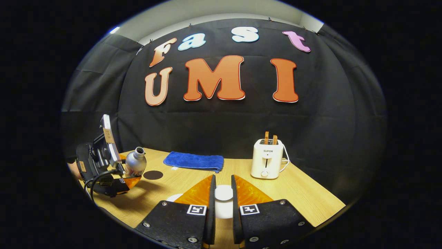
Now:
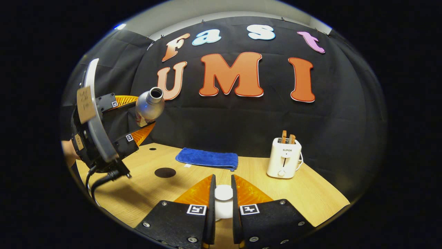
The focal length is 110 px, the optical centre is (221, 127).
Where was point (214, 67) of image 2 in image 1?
[198, 72]
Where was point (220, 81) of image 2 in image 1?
[203, 86]
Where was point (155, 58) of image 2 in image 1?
[143, 64]
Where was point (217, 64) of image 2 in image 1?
[200, 69]
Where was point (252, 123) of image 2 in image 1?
[235, 126]
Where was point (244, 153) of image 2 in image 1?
[229, 155]
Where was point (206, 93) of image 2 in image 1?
[190, 98]
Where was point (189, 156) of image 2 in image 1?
[176, 160]
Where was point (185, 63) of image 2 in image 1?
[170, 68]
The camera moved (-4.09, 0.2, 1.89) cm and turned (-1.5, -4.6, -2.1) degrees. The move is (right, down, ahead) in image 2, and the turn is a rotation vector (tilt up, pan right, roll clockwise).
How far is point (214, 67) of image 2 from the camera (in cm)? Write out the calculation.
Match in image 1: (198, 72)
Lens distortion: too large to triangulate
Depth ≈ 56.8 cm
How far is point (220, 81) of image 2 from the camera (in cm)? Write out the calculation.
Match in image 1: (203, 86)
Lens distortion: too large to triangulate
Depth ≈ 57.9 cm
